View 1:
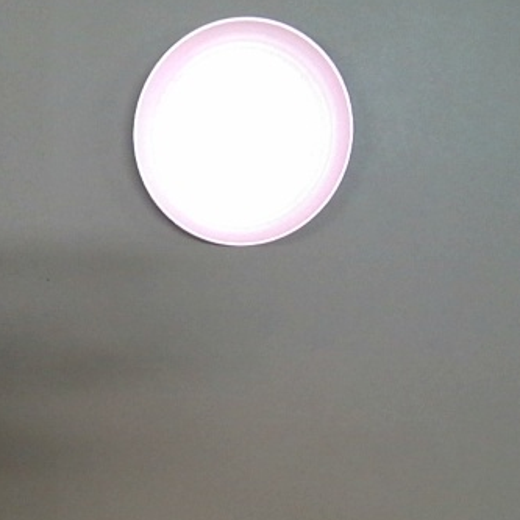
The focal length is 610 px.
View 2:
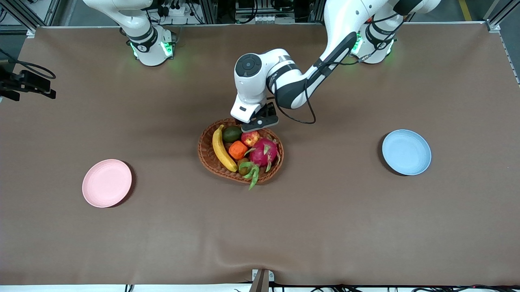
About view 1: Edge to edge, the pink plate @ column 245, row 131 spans 19.6cm.
